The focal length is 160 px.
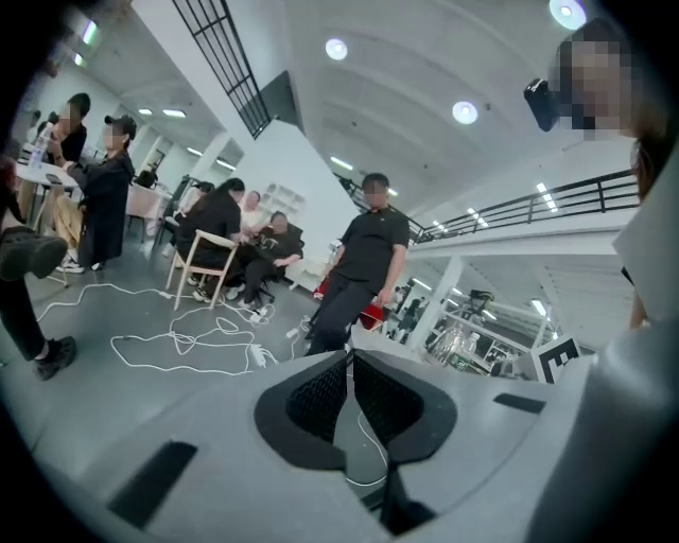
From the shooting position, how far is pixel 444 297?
3002 millimetres

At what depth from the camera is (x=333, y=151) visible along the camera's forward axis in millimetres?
6589

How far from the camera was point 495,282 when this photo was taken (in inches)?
133.61

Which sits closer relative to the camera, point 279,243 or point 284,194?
point 279,243

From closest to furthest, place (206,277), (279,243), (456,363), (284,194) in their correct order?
(456,363) < (206,277) < (279,243) < (284,194)

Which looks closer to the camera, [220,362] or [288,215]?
[220,362]

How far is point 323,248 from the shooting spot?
3.674 m

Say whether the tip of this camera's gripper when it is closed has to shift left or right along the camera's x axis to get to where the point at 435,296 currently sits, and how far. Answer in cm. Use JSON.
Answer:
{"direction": "right", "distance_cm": 191.3}

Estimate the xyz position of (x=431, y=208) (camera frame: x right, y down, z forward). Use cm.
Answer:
(349.8, -261.9, 592.1)

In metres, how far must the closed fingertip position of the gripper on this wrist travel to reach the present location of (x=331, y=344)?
1.041

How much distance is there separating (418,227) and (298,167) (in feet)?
16.209

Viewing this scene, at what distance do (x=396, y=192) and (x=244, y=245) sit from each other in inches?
307.77

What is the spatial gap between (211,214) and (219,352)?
3.244 ft

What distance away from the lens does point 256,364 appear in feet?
3.340

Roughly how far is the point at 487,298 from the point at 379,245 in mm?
2225

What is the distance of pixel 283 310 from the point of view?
2.191m

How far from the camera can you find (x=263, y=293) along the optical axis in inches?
83.89

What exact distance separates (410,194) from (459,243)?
5.123 metres

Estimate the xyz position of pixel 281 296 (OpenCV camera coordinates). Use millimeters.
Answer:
(-1111, 425, 2650)

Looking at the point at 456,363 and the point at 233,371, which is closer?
the point at 456,363

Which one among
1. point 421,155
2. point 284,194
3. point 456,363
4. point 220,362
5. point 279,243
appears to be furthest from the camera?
point 421,155

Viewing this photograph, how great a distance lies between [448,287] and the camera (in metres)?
3.002

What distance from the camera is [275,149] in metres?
3.316

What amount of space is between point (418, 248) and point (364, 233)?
4361mm

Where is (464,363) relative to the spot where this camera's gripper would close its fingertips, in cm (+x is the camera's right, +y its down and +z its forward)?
(46.6, 31.5, 40.0)

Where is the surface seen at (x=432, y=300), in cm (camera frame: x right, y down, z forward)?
(185.4, 62.0, 319.7)

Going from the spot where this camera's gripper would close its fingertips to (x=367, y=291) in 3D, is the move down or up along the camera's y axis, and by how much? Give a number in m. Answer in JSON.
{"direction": "down", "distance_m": 0.079}
